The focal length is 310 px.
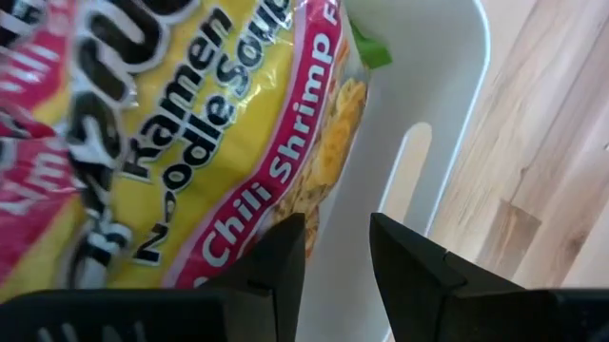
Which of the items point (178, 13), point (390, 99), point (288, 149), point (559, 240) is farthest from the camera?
point (559, 240)

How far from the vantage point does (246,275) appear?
6.4 cm

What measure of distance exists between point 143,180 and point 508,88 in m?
0.211

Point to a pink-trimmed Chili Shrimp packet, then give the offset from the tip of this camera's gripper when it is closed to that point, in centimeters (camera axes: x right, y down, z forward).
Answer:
[190, 143], offset (-3.7, -2.6, -4.0)

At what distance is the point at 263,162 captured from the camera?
79mm

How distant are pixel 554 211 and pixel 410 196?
10.8cm

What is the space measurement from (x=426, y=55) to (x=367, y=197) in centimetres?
9.0

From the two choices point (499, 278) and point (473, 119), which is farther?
point (473, 119)

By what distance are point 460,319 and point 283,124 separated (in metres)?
0.057

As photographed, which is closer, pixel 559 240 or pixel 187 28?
pixel 187 28

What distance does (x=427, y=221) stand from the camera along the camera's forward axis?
194 millimetres

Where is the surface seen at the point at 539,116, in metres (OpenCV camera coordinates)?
(0.150, -0.037, 0.197)

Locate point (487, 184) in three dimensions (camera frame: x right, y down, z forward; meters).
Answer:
(0.116, 0.007, 0.198)

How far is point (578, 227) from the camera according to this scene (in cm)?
21.4

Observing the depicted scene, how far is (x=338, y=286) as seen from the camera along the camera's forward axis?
0.190 meters

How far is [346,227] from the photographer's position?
7.32 inches

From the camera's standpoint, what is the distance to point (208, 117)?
70 millimetres

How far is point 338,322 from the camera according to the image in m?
0.192
